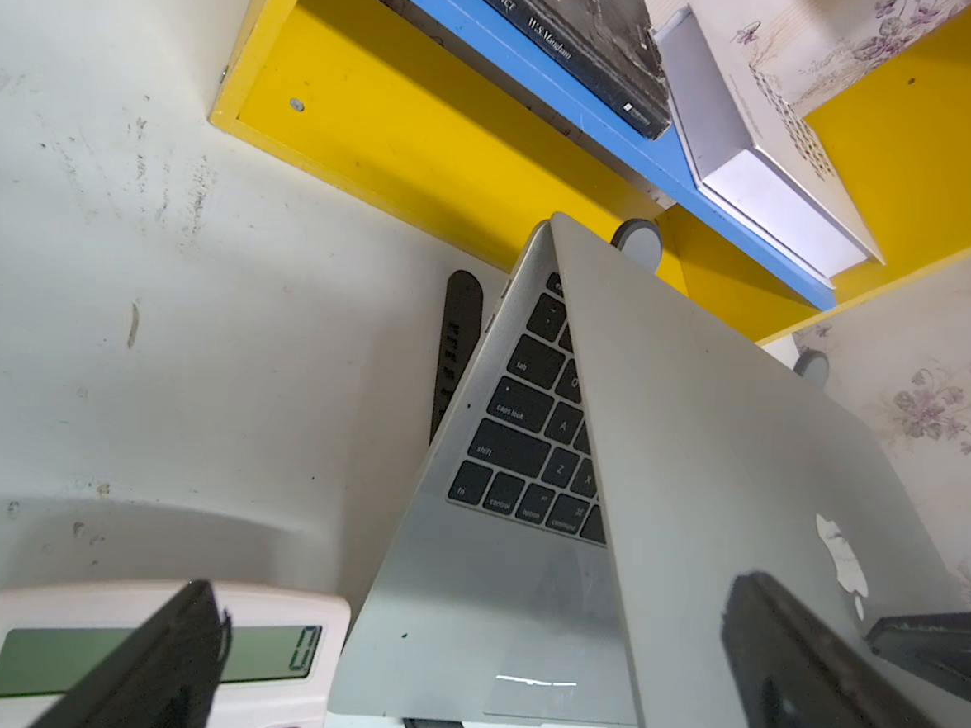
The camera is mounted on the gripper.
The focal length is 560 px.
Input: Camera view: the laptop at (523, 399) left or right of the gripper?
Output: Right.
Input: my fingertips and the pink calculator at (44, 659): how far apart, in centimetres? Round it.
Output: About 16 cm.
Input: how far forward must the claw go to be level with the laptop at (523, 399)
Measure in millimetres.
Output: About 116 mm.
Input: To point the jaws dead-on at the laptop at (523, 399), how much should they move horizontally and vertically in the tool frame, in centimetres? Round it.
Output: 2 cm right, then 5 cm down.
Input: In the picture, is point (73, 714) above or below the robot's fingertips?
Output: Below.
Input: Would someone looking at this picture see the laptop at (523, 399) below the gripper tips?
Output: No.
